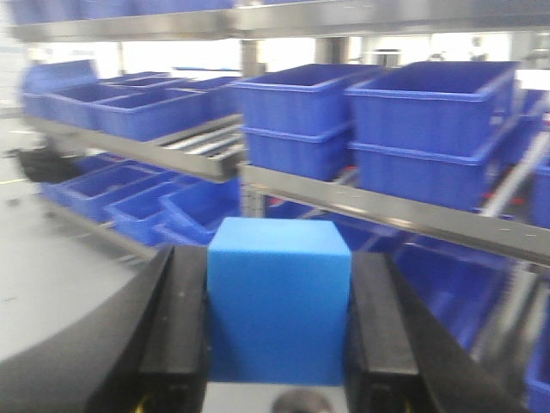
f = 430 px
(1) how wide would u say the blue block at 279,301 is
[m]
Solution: Approximately 0.032 m.
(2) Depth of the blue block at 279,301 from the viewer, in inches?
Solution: Approximately 3.9 in.
